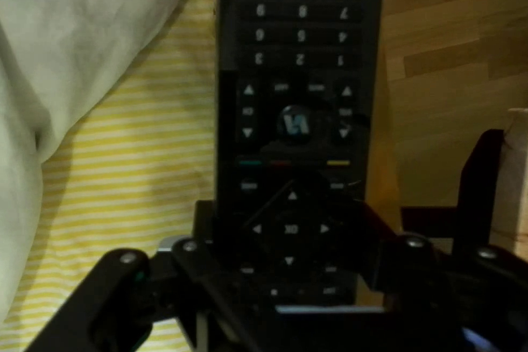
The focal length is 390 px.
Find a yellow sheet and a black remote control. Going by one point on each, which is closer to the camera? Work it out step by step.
Yellow sheet: at (128, 170), depth ~ 27.9 cm
Black remote control: at (298, 22), depth ~ 13.9 cm
Depths: 13.9 < 27.9
Closer to the camera: black remote control
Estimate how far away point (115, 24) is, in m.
0.202
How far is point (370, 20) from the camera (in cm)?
13.9
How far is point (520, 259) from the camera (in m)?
0.114
